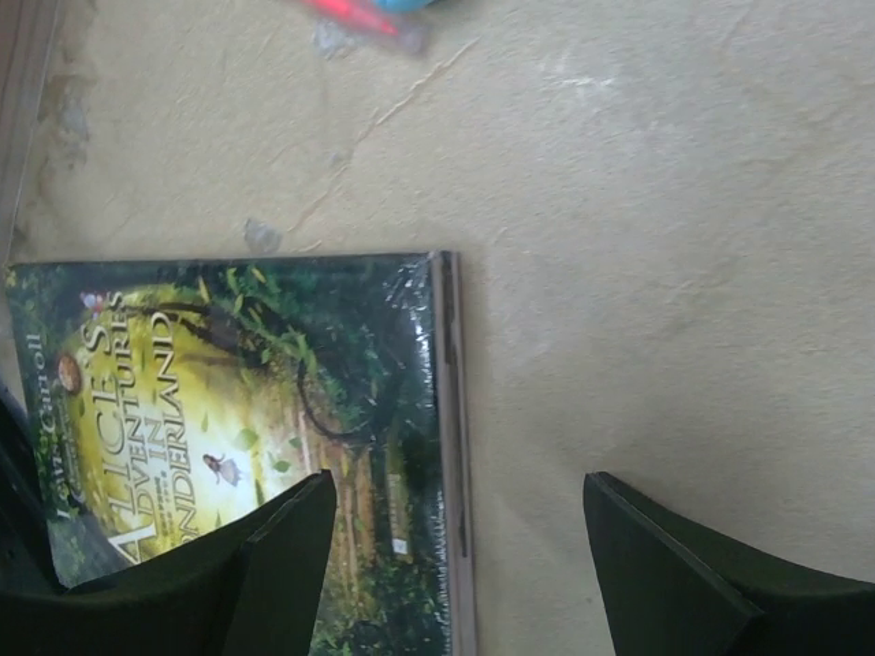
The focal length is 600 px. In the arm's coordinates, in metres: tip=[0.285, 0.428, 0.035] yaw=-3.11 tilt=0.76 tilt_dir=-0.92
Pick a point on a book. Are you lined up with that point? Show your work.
Book: pixel (226, 376)
Spot straight below the gripper: (499, 452)
Offset right in the image ≈ -0.092 m
Offset up in the image ≈ 0.016 m
Image right, in the arm's axes = (cos(yaw), sin(yaw)) = (cos(-3.11), sin(-3.11)) = (-1.000, -0.032)
Image up, in the arm's axes = (-sin(yaw), cos(yaw)) = (0.032, -1.000)
Move = offset right × image right + offset up × image up = -0.092 × (-1.000, -0.032) + 0.016 × (0.032, -1.000) = (0.093, -0.013) m
Goal = tip + move = (0.285, 0.428) + (0.093, -0.013) = (0.378, 0.415) m
Distance to move = √(0.093² + (-0.013)²) = 0.094 m
Lined up (within 0.02 m)? 0.094 ≥ 0.02, so no
